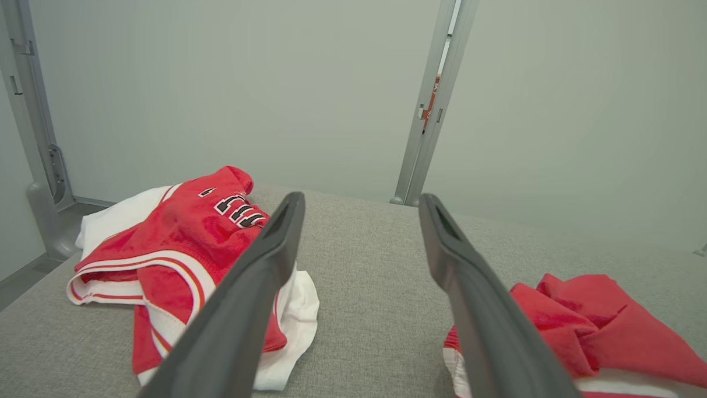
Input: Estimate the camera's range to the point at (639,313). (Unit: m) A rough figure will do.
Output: roughly 0.20 metres
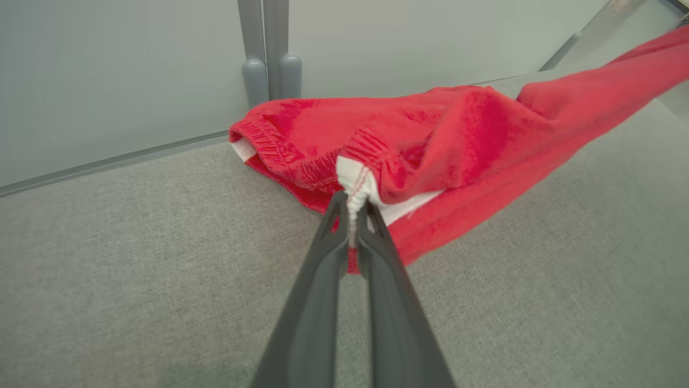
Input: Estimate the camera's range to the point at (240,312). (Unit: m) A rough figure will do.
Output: roughly 0.16 metres
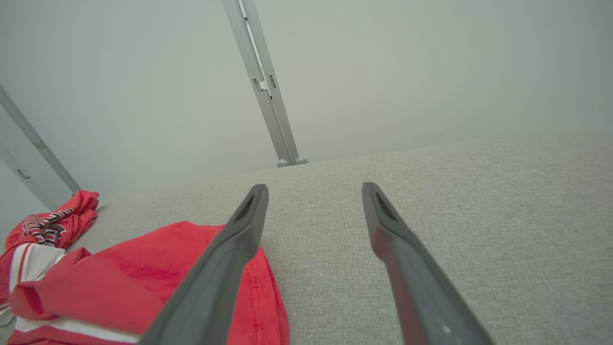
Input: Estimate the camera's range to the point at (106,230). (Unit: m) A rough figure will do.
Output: roughly 0.41 metres
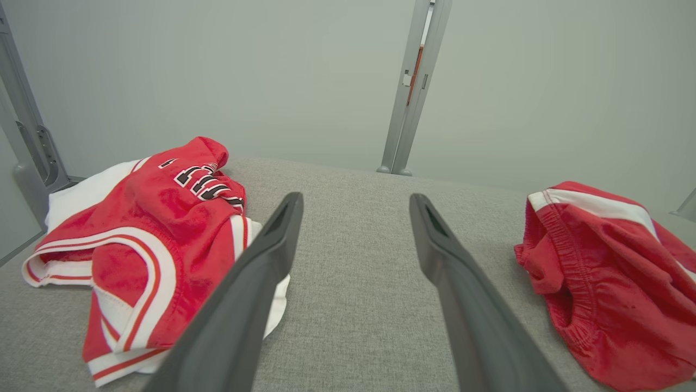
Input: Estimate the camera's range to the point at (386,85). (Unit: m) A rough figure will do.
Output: roughly 0.67 metres
